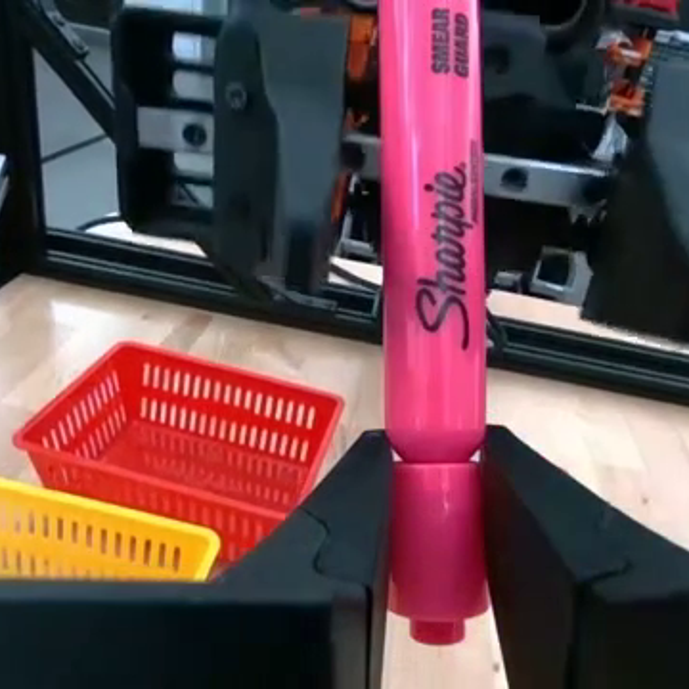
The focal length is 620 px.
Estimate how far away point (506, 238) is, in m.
0.166
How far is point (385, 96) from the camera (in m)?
0.107
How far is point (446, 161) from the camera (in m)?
0.102
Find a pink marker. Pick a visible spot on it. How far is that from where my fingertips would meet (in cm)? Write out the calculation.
Where the fingertips would meet: pixel (426, 453), depth ≈ 10.9 cm
Pink marker: pixel (431, 154), depth ≈ 10.2 cm
Forward = object depth - fingertip depth = 10.2 - 10.9 = -0.7 cm
Right of the fingertips ≈ 0.0 cm
Down from the fingertips ≈ -5.0 cm
Total distance = √(forward² + right² + down²) = √((-0.7)² + 0.0² + (-5.0)²) = 5.0 cm
